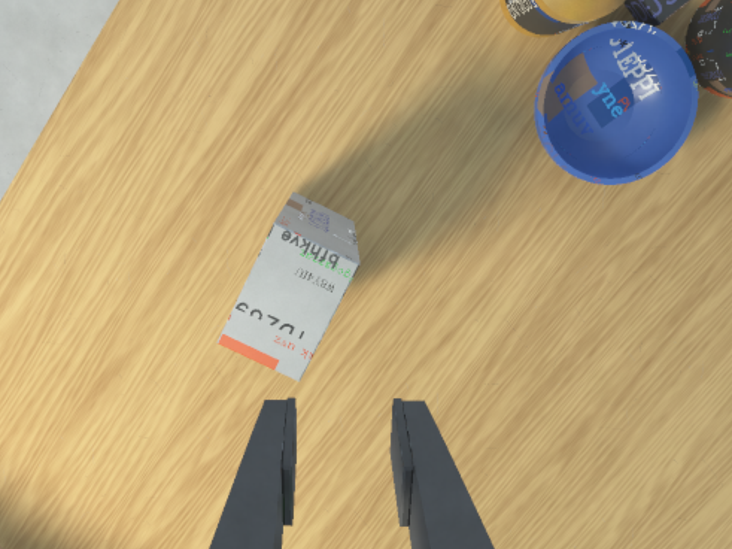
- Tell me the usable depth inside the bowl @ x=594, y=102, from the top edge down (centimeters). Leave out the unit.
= 3
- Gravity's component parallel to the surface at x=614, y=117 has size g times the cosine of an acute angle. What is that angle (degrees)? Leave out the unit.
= 90
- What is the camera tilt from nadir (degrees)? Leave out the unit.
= 12
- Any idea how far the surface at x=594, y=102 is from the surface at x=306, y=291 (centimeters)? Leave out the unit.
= 26
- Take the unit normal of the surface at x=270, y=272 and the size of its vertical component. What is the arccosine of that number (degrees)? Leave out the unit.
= 0
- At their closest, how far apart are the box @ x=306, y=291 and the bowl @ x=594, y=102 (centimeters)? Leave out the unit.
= 13
